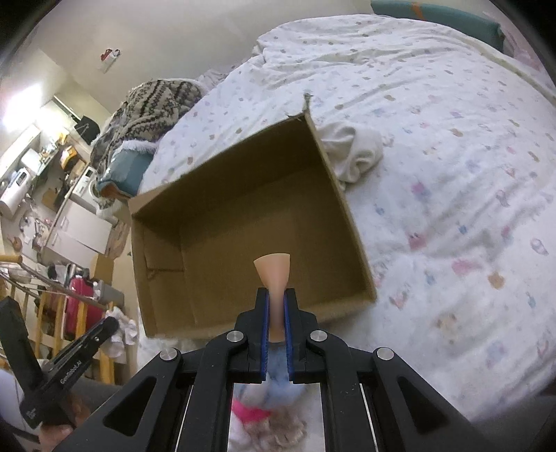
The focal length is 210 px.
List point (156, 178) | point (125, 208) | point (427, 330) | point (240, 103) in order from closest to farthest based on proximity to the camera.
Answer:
point (427, 330), point (156, 178), point (240, 103), point (125, 208)

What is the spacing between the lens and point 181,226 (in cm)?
36.1

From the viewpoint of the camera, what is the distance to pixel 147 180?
1.755 feet

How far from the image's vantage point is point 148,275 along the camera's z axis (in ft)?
0.902

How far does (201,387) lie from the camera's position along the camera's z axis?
49 millimetres

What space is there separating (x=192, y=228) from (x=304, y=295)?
0.726 ft

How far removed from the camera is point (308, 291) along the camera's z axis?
0.262 metres

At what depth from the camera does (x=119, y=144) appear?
0.545 meters

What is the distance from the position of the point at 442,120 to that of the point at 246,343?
17.05 inches

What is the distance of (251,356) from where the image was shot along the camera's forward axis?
0.229ft

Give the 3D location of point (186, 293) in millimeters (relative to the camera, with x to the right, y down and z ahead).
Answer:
(-153, 90, 335)

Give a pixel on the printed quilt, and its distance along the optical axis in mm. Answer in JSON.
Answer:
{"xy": [452, 174], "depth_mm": 211}

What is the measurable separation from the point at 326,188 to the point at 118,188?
0.588 m

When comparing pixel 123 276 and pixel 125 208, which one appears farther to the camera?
pixel 123 276

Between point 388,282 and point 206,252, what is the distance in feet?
0.884

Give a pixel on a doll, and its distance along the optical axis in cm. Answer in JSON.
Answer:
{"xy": [273, 269], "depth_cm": 12.5}

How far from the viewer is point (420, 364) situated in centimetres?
15.2

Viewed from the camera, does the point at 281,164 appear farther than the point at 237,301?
No

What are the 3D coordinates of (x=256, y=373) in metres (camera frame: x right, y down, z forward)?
(-0.007, 0.045, 0.063)
